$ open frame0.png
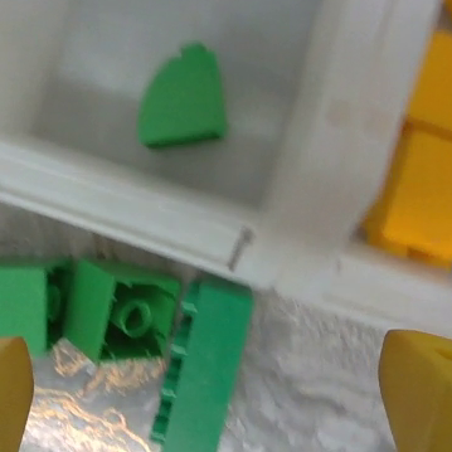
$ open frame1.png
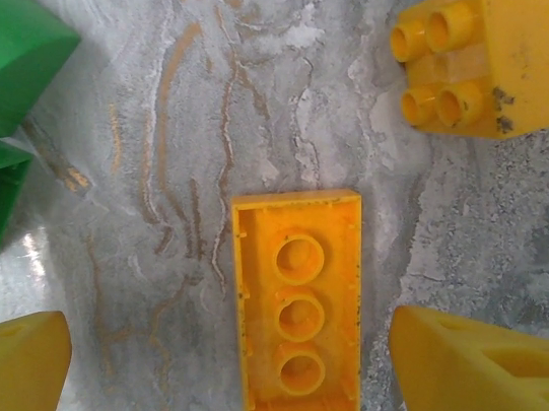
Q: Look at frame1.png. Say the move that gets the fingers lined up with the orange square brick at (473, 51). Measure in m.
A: 0.048 metres to the right, then 0.061 metres up.
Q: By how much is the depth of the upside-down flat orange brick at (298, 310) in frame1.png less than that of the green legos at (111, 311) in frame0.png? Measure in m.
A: 0.080 metres.
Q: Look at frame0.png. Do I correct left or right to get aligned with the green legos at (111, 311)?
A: Left.
